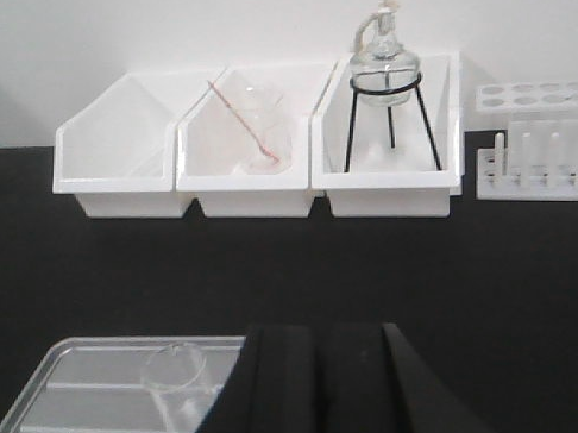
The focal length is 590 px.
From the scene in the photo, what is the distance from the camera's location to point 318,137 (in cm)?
63.3

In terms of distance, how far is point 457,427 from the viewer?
0.263ft

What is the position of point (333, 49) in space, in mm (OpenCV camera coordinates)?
(59, -222, 778)

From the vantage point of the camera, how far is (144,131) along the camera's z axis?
0.859 metres

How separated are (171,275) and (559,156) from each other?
1.437 ft

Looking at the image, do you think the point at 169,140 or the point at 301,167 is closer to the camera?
the point at 301,167

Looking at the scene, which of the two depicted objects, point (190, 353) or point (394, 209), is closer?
point (190, 353)

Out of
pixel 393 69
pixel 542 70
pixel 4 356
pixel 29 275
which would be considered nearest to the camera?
pixel 4 356

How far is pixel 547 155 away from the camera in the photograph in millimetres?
633

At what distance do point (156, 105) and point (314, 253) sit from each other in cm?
39.1

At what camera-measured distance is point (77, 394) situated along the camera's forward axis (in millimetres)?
508

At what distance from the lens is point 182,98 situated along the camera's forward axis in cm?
85.9

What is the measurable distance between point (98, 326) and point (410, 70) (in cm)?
41.6

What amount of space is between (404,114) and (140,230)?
36.3 centimetres

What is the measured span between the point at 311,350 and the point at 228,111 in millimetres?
679

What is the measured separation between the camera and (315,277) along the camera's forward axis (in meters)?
0.586

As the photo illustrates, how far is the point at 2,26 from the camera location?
0.883m

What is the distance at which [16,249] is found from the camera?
0.731 meters

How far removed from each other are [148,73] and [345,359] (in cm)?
82.5

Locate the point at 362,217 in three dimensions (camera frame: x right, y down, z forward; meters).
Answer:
(0.082, 0.001, 0.661)

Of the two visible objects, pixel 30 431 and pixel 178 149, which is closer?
pixel 30 431

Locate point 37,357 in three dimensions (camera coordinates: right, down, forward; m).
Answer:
(-0.231, 0.130, 0.560)

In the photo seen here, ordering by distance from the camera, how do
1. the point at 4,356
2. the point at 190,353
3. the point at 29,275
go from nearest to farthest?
the point at 190,353, the point at 4,356, the point at 29,275
